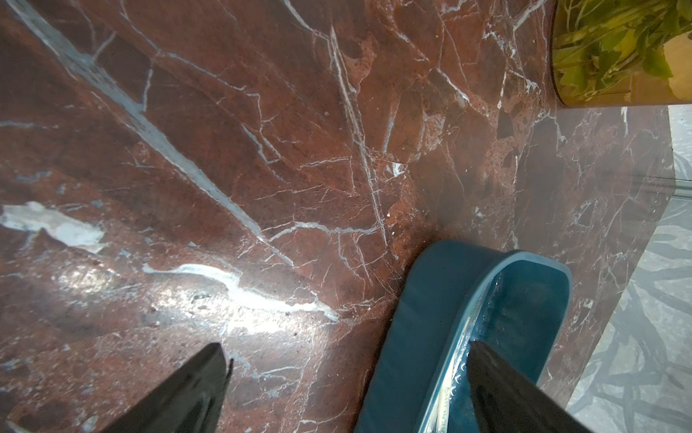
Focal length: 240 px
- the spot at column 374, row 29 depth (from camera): 0.149 meters.
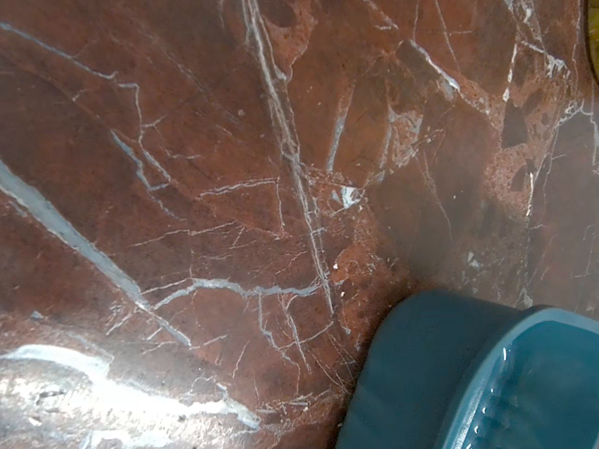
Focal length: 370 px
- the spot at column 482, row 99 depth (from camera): 0.223 meters.
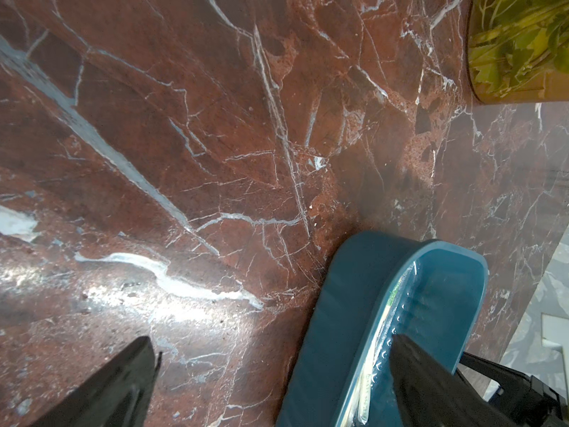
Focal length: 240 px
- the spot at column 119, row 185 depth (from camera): 0.121 meters.
